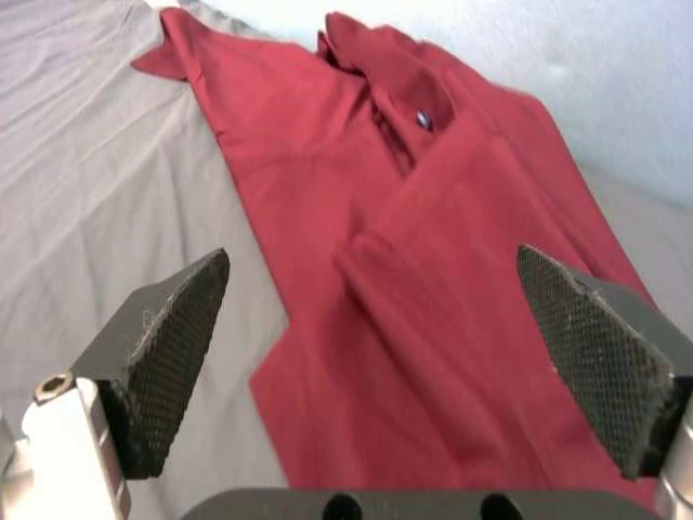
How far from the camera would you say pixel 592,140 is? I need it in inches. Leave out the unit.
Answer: 16
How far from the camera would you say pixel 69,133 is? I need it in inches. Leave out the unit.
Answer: 15
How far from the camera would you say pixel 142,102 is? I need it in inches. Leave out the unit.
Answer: 16
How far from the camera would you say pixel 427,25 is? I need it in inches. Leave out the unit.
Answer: 18
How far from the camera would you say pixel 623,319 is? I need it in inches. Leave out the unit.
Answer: 3
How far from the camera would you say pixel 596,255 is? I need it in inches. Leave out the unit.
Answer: 11
